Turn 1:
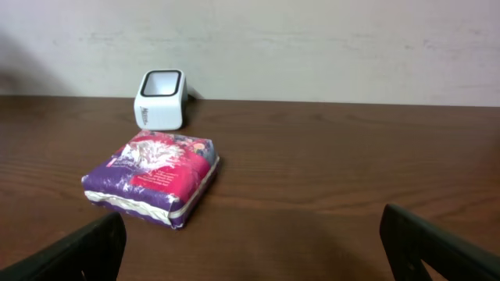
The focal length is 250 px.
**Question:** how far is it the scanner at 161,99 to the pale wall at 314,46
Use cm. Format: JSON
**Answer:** {"estimate_cm": 33}

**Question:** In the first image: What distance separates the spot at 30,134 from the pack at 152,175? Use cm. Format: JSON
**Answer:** {"estimate_cm": 37}

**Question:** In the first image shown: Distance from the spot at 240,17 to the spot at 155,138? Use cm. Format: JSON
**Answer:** {"estimate_cm": 32}

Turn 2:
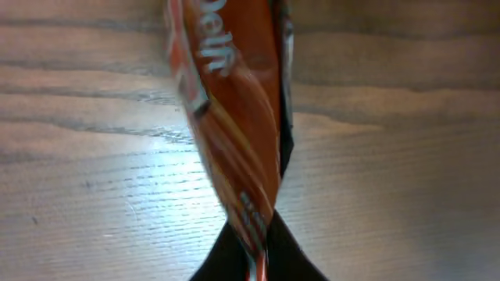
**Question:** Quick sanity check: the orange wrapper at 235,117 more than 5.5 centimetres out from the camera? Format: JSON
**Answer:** {"estimate": true}

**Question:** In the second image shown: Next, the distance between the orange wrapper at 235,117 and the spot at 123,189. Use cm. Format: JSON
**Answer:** {"estimate_cm": 9}

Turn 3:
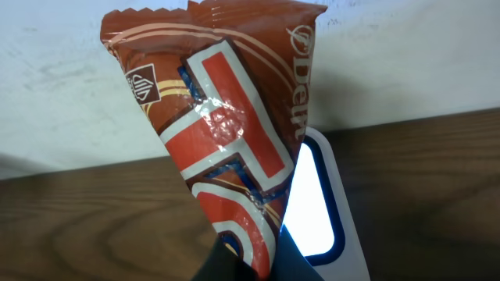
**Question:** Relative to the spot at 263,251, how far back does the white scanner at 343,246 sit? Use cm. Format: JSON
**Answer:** {"estimate_cm": 9}

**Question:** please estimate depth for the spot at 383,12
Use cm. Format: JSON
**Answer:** {"estimate_cm": 17}

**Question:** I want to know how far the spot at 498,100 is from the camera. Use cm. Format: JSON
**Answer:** {"estimate_cm": 23}

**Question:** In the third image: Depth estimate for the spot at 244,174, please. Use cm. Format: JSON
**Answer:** {"estimate_cm": 6}

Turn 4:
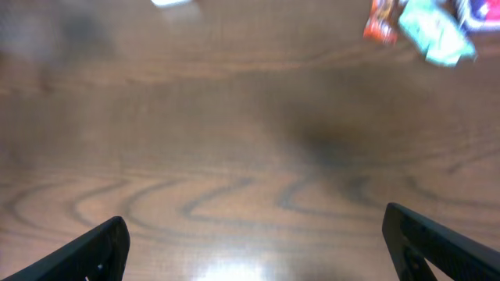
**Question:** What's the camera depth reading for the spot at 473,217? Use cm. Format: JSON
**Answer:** {"estimate_cm": 31}

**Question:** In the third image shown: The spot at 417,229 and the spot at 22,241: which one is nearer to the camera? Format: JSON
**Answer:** {"estimate": "spot at 417,229"}

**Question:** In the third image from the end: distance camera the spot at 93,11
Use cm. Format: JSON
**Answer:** {"estimate_cm": 10}

